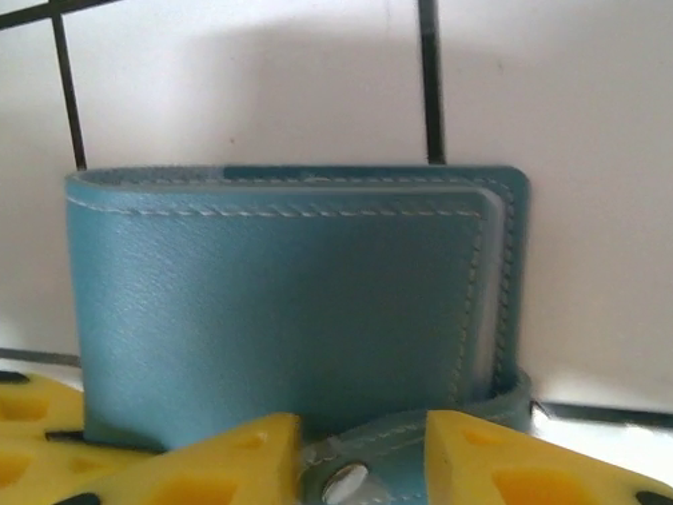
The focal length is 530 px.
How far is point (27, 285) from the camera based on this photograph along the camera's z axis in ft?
0.547

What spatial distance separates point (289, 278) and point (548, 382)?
5.9 cm

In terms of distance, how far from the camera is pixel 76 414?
110mm

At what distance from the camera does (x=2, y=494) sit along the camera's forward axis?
85 millimetres

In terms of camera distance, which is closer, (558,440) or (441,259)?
(441,259)

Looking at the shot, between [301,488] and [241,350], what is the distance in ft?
0.084

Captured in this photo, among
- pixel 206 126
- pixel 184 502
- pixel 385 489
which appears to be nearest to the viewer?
pixel 184 502

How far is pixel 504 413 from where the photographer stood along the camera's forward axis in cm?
9.9

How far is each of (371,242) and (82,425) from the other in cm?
7.0

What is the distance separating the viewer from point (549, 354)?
0.106 meters

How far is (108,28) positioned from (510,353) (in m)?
0.124

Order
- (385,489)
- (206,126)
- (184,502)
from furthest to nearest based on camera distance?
1. (206,126)
2. (385,489)
3. (184,502)

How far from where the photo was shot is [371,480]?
0.309ft

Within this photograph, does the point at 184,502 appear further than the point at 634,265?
No

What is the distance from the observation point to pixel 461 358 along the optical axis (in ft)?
0.307

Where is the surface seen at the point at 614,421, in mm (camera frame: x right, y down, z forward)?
(56, 34, 104)

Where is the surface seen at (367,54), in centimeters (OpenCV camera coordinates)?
(0.7, -4.1, 10.9)

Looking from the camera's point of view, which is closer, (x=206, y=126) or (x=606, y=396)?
(x=606, y=396)

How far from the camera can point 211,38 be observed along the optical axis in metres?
0.123

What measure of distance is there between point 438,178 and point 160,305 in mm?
59

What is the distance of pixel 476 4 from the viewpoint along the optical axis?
9.8cm

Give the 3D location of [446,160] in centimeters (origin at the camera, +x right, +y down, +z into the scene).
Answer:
(2.3, -1.9, 10.7)

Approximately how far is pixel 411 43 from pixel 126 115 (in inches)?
3.04
